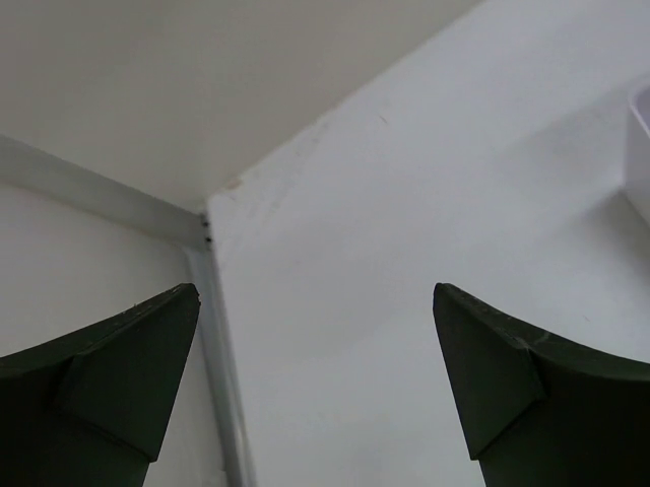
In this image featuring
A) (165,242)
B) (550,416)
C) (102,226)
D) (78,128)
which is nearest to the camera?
(550,416)

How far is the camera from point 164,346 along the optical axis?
122 millimetres

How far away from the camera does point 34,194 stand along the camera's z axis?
0.497 metres

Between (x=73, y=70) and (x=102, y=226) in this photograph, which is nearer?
(x=73, y=70)

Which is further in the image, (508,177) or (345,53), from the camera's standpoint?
(345,53)

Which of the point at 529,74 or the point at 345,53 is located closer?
the point at 529,74

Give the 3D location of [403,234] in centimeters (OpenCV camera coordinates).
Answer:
(8.0, -1.5, 42.2)

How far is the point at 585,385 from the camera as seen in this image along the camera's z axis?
0.202 ft

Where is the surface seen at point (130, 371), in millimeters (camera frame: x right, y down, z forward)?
(-51, 32, 102)

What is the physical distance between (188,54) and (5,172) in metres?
0.279

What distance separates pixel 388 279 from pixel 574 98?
0.804 ft

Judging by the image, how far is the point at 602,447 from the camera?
61mm

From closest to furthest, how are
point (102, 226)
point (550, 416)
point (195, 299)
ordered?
point (550, 416) < point (195, 299) < point (102, 226)

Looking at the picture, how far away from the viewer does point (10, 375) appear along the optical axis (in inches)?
2.65

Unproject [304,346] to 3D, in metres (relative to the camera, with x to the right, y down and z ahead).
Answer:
(-0.027, 0.110, 0.450)

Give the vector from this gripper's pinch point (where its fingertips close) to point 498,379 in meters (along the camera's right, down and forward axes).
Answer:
(0.046, 0.015, -0.056)

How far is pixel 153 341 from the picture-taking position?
0.377 ft

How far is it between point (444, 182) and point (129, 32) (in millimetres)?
338

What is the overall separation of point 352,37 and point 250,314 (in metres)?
0.348

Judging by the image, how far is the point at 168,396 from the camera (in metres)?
0.125

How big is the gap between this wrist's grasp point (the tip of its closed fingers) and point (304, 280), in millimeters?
326

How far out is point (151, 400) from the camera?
0.113 meters

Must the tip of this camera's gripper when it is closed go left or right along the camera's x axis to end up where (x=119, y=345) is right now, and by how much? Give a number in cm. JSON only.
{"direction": "left", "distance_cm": 4.5}

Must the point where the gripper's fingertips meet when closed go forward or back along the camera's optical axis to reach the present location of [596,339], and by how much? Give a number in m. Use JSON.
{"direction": "forward", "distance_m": 0.161}

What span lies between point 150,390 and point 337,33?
424 mm

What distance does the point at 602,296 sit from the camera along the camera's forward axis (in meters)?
0.316
